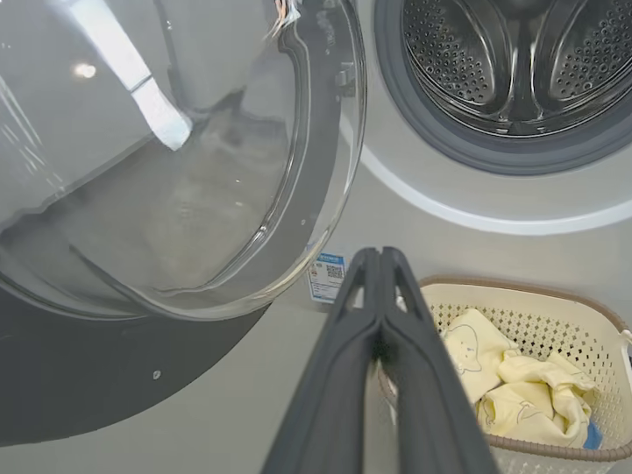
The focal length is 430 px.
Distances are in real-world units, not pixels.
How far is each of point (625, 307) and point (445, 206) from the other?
271mm

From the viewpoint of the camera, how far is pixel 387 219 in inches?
22.93

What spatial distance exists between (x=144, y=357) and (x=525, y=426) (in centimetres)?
38.9

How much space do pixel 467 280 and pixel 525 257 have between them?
85 mm

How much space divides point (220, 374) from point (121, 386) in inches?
15.41

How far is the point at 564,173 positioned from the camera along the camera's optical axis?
465mm

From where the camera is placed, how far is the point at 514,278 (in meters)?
0.56

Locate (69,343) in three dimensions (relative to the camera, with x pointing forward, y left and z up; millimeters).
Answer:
(272, 140, -61)

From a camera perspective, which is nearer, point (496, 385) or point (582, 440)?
point (582, 440)

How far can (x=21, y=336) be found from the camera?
24.8cm

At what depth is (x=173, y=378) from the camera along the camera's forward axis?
1.166 ft

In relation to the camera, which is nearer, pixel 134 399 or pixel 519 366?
pixel 134 399

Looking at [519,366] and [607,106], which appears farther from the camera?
[519,366]

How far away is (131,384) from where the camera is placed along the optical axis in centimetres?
32.3

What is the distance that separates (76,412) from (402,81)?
16.15 inches

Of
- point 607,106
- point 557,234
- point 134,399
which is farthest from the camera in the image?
point 557,234

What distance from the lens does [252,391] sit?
0.67 metres

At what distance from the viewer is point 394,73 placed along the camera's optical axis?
18.30 inches

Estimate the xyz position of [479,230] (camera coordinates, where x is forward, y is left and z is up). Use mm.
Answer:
(537, -211, 6)

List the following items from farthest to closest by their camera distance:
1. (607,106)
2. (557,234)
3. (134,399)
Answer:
1. (557,234)
2. (607,106)
3. (134,399)

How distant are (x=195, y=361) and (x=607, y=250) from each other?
465 mm

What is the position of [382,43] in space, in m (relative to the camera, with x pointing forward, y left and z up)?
(0.447, -0.071, 0.209)

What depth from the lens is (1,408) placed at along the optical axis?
0.25 m
